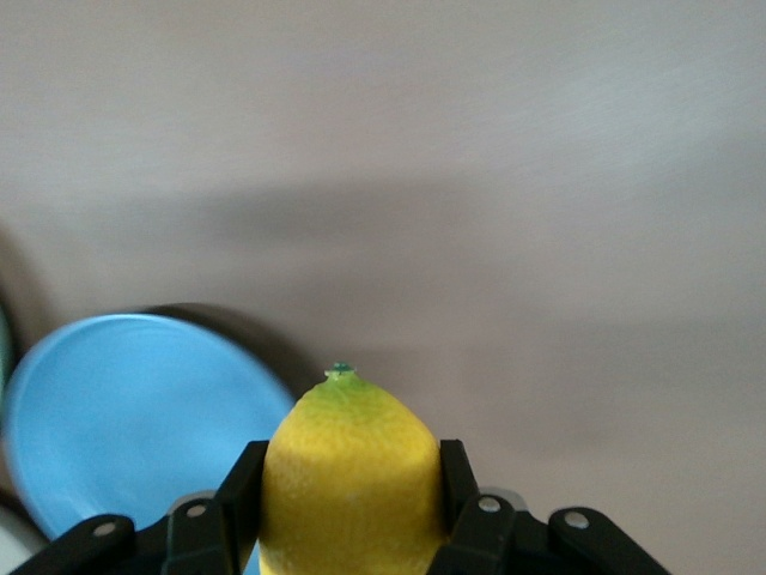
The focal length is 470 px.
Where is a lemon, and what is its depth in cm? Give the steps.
Position in the image: (352, 467)
Edges: (265, 469), (439, 469)
Apparent size = 439 - 265 = 174 px
Physical size: about 5.1 cm
Depth = focal length * physical size / apparent size = 470 * 5.1 / 174 = 13.8 cm
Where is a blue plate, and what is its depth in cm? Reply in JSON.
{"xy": [132, 410], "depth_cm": 29.1}
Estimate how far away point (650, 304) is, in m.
0.238
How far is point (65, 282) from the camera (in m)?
0.285
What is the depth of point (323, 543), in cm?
12.1
